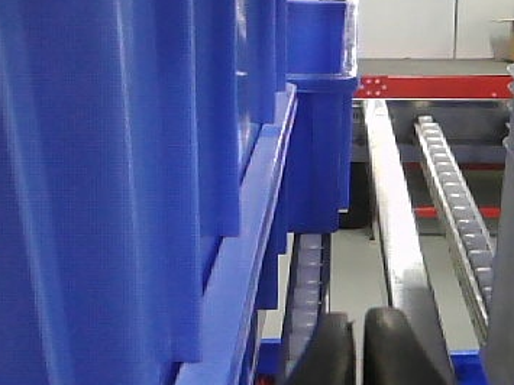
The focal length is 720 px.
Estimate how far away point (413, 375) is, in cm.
9.5
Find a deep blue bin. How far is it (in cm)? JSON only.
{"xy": [320, 26], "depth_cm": 75.6}
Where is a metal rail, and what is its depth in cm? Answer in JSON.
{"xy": [410, 294], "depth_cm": 62.1}
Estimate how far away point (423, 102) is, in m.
1.205
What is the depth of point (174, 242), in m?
0.233
